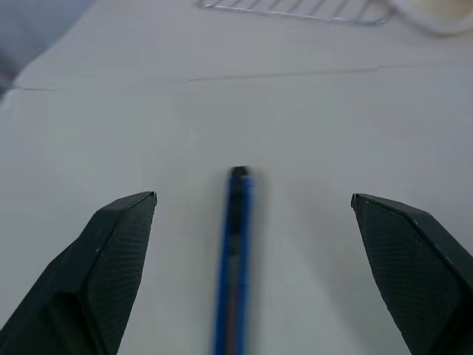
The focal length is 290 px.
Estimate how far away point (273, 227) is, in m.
0.16
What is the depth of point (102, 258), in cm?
6.2
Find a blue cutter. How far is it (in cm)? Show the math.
Position in the image: (234, 259)
Edge pixels: (220, 259), (248, 261)
Size in the image = √((248 - 220)² + (261 - 259)²) = 28 px
Actual size ≈ 1.5 cm
Depth = focal length · actual size / size in the image = 290 · 1.5 / 28 = 15.5 cm
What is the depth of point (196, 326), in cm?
13.8
